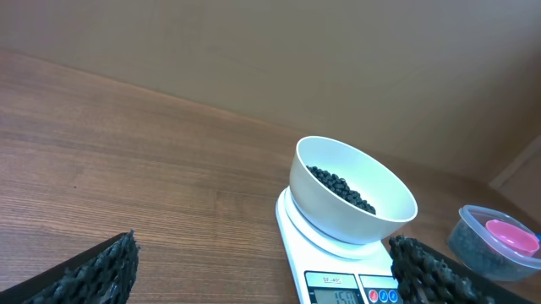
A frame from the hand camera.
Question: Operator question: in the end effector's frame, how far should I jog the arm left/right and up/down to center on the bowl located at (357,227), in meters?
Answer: Aligning the claw with the bowl located at (357,227) in gripper coordinates takes 0.091 meters to the right and 0.123 meters down.

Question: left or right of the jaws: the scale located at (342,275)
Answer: The answer is right.

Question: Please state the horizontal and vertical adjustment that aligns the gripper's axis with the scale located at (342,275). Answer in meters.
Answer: It's 0.079 meters to the right and 0.182 meters down in the gripper's frame.

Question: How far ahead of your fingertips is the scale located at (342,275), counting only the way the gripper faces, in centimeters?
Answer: Something like 14.0 centimeters.

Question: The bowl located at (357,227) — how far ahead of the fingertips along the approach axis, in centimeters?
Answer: The bowl located at (357,227): 15.2 centimeters.

